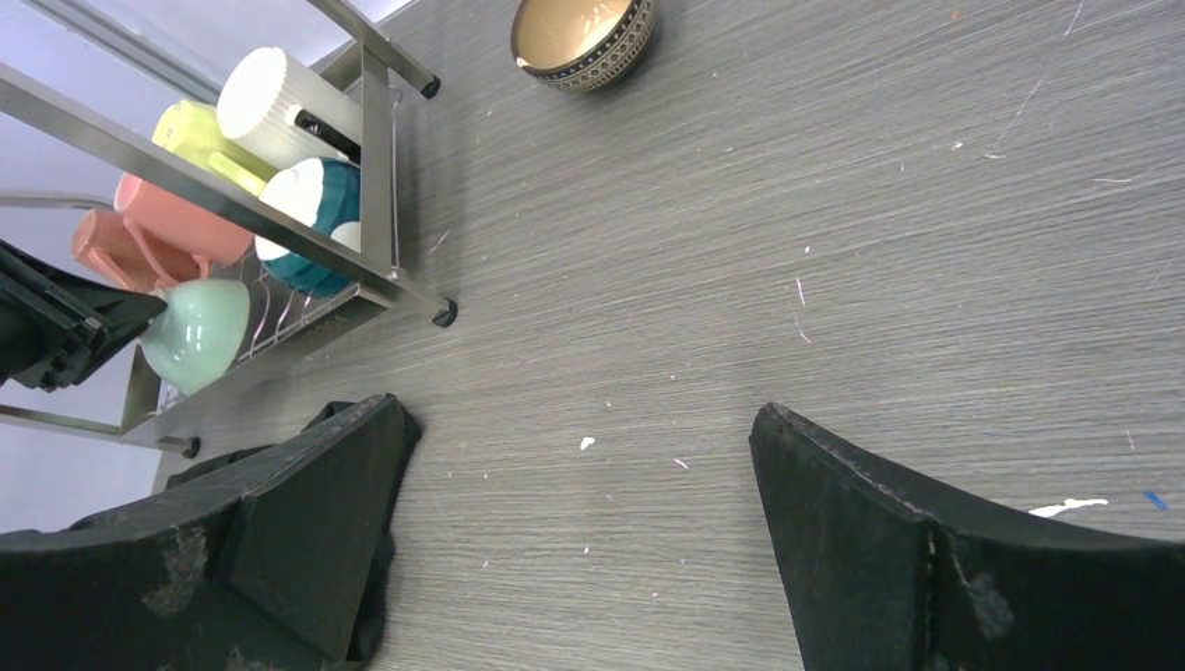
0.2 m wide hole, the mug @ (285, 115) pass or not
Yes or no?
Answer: Yes
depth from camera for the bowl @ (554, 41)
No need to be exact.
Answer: Maybe 0.44 m.
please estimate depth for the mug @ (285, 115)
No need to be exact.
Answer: The depth is 0.47 m.
